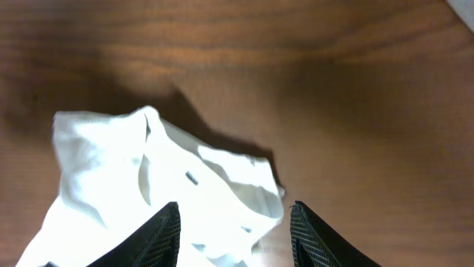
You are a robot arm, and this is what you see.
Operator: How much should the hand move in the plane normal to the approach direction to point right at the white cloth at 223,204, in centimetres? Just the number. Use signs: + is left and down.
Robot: (+1.0, +6.0)
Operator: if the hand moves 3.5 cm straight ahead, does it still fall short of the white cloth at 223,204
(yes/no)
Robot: Yes
